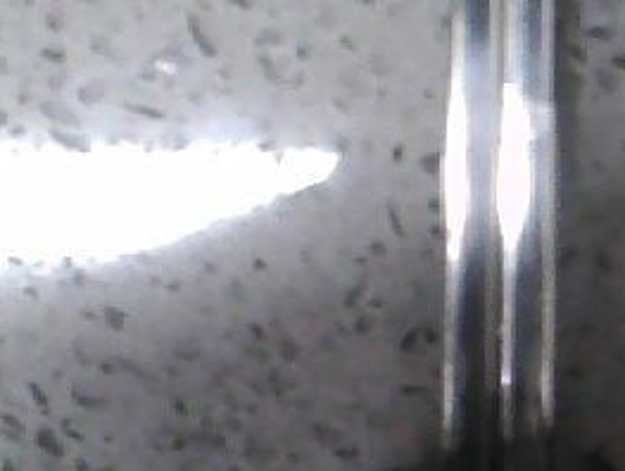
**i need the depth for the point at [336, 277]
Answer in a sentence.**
The camera is separated from the point at [336, 277] by 11.8 cm.

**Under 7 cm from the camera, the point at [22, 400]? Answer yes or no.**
no

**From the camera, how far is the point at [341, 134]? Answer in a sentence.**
The point at [341, 134] has a depth from the camera of 11.4 cm.

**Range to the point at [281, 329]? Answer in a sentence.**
The camera is separated from the point at [281, 329] by 12.0 cm.

